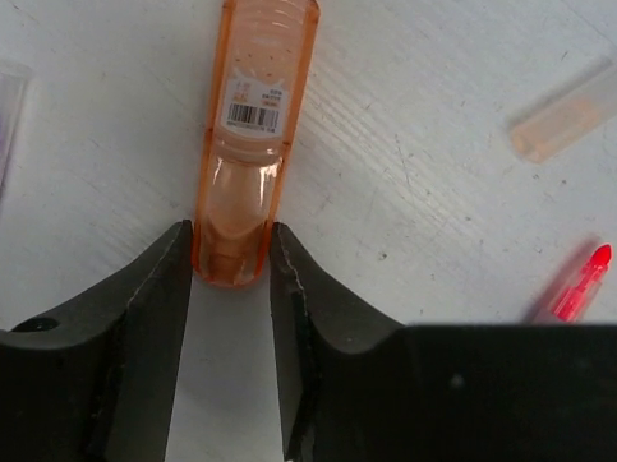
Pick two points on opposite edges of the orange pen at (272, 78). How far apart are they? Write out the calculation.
Real size ≈ 2.6 cm
Edge pixels: (214, 69), (304, 84)
Size in the image = √((304 - 214)² + (84 - 69)²) = 91 px
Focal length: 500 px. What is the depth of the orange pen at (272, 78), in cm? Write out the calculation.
Distance = focal length × real size / size in the image = 500 × 2.6 / 91 = 14.3 cm
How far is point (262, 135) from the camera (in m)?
0.134
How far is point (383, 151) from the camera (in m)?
0.148
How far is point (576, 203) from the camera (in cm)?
15.0
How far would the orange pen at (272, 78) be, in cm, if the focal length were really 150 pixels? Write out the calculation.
Distance = focal length × real size / size in the image = 150 × 2.6 / 91 = 4.3 cm
